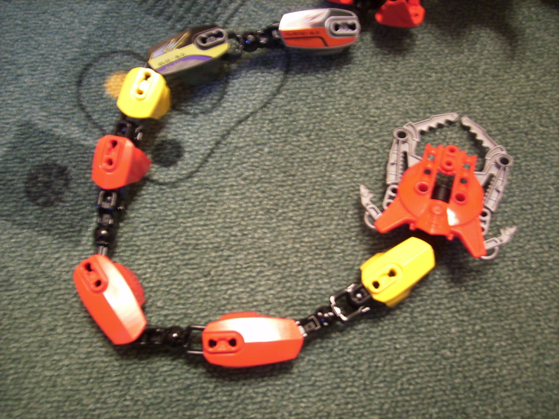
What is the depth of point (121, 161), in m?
0.248
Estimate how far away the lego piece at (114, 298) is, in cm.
24.6
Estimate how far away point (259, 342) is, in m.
0.233
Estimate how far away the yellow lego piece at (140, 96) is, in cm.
26.1
